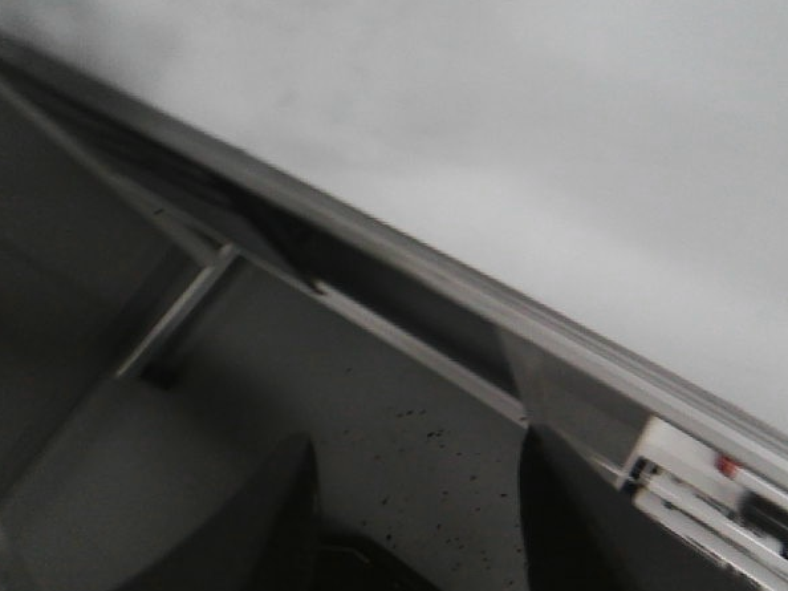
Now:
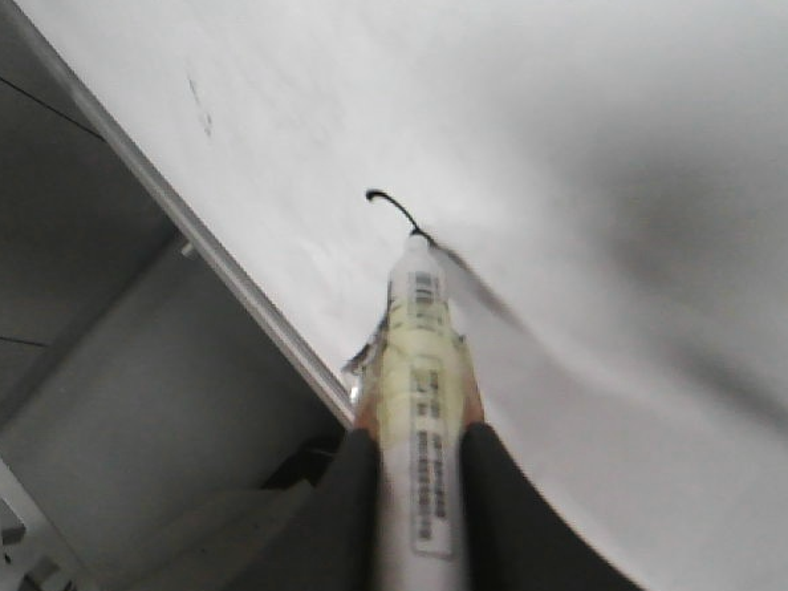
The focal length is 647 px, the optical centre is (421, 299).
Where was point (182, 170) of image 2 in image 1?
[156, 58]
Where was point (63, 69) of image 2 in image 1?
[40, 44]
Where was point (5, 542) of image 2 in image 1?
out of view
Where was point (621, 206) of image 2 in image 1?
out of view
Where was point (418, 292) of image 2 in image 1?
out of view
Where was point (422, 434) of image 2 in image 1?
out of view
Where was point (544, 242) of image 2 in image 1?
out of view
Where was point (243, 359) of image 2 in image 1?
[189, 482]
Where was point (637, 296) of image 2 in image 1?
out of view
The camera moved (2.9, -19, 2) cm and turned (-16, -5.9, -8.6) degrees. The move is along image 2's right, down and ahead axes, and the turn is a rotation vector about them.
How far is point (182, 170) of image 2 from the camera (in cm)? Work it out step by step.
In image 1: (156, 58)
Lens distortion: small
Corrected for the turn = (156, 58) rotated by (16, 5.9, 8.6) degrees = (252, -203)
Shift in y = -203 − 170 = -373 px
Pixels from centre = -203 − 299 = -502 px
Depth = (focal length × move down − pixels from centre × move ahead) / shift = (647 × (-19) − (-502) × 2) / (-373) = (-12293 − (-1004)) / (-373) = -11289 / (-373) = 30.3 cm
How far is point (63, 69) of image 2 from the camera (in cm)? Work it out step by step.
In image 1: (40, 44)
Lens distortion: small
Corrected for the turn = (40, 44) rotated by (16, 5.9, 8.6) degrees = (127, -235)
Shift in y = -235 − 69 = -304 px
Pixels from centre = -235 − 299 = -534 px
Depth = (focal length × move down − pixels from centre × move ahead) / shift = (647 × (-19) − (-534) × 2) / (-304) = (-12293 − (-1068)) / (-304) = -11225 / (-304) = 36.9 cm
